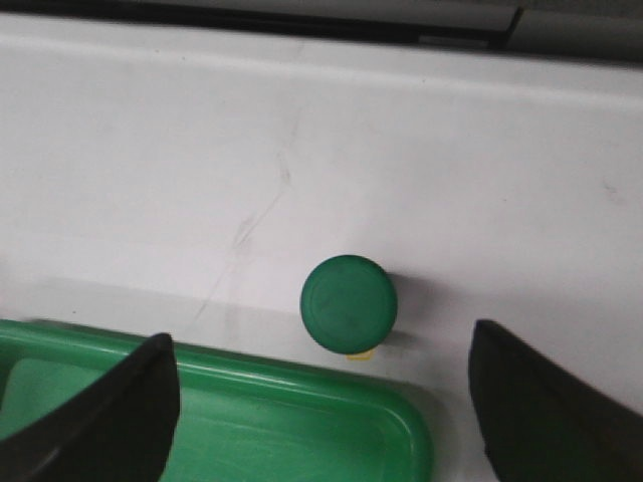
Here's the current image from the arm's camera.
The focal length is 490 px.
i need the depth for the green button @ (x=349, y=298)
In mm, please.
Around 196 millimeters.

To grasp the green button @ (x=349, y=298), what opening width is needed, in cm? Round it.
Something like 4 centimeters.

